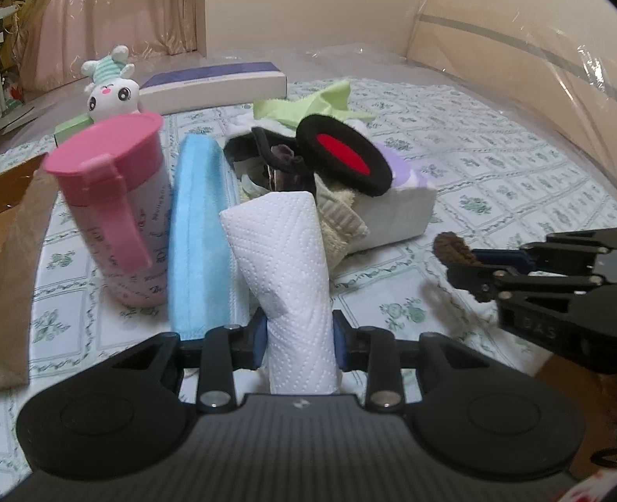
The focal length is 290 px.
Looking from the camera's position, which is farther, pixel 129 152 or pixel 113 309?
pixel 113 309

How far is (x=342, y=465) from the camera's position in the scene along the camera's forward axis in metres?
0.04

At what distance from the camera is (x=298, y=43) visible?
4.085 feet

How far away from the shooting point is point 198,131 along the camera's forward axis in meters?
0.46

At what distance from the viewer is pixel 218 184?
0.706 ft

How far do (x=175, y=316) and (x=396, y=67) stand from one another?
1.35 m

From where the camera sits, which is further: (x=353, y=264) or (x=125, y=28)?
(x=125, y=28)

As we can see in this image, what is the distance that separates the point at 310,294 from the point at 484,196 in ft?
1.17

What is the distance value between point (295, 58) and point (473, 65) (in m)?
0.94

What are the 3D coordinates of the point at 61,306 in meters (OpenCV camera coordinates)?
(-0.231, 0.054, 0.195)

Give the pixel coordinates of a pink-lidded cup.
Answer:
[110, 208]

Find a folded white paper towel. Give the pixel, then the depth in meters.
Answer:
(286, 255), 0.135 meters

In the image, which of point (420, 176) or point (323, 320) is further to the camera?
point (420, 176)

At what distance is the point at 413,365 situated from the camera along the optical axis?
90 millimetres

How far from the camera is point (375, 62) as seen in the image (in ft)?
3.59

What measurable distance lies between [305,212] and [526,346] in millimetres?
229

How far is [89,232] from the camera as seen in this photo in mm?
155

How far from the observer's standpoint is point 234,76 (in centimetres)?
55.2

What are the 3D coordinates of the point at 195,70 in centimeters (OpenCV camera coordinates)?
(-30.0, -48.1, 62.8)

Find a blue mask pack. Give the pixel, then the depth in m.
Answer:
(200, 232), 0.185 m

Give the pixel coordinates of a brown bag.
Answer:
(16, 271)
